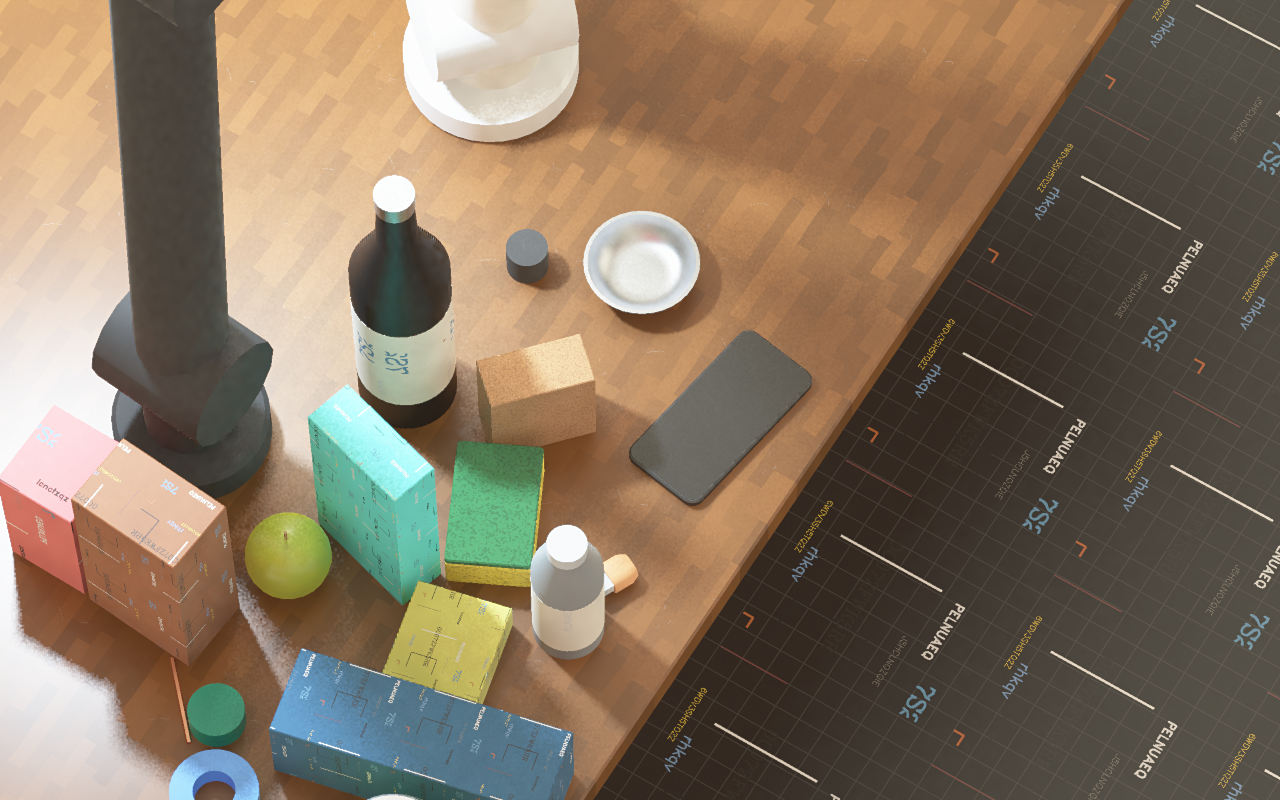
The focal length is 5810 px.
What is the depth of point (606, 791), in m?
4.976
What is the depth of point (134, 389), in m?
4.303
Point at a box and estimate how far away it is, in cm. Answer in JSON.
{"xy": [537, 394], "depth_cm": 435.2}
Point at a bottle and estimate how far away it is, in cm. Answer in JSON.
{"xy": [567, 594], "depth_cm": 425.5}
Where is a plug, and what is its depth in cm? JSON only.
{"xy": [618, 573], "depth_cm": 436.2}
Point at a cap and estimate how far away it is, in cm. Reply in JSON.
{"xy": [527, 256], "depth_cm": 447.2}
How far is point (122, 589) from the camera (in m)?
4.303
